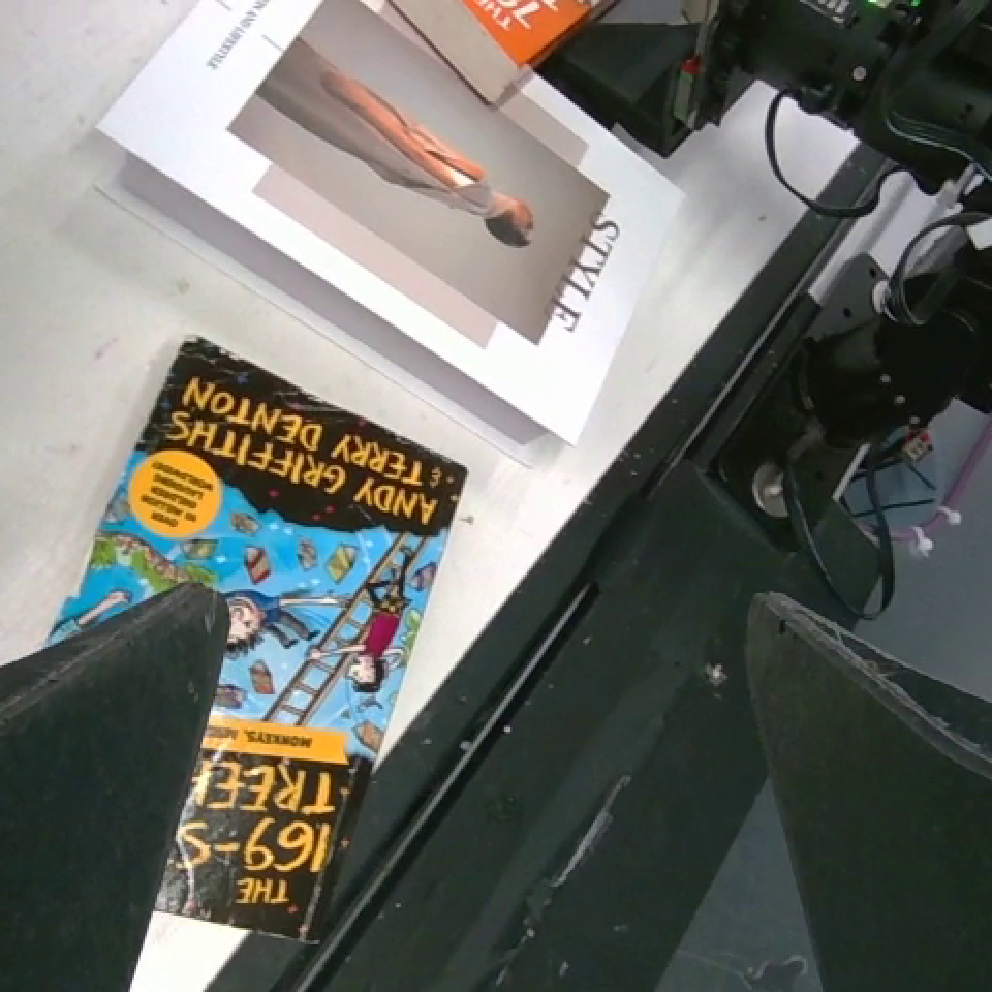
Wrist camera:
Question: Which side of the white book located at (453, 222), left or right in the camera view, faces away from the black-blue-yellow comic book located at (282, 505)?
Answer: Right

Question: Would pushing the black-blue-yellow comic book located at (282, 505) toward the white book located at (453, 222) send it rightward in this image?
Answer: Yes

